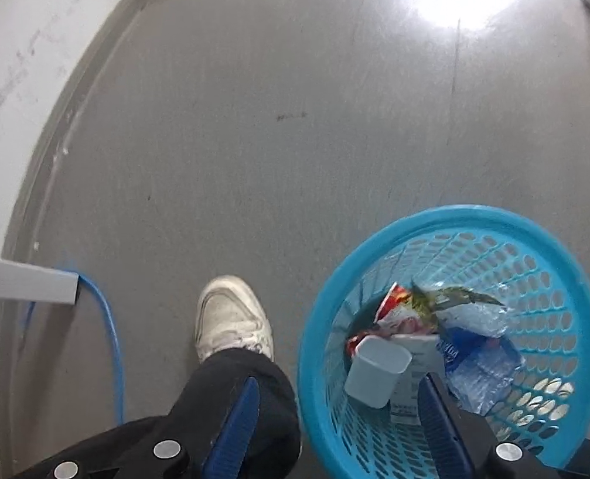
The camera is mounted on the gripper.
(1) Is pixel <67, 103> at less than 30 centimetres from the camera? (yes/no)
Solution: no
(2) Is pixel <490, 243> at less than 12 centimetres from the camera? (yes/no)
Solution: no
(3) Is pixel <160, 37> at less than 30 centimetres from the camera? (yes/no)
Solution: no
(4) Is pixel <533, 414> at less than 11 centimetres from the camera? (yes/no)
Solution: no
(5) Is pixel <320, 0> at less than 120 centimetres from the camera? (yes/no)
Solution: yes
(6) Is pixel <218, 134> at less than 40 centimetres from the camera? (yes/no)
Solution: no
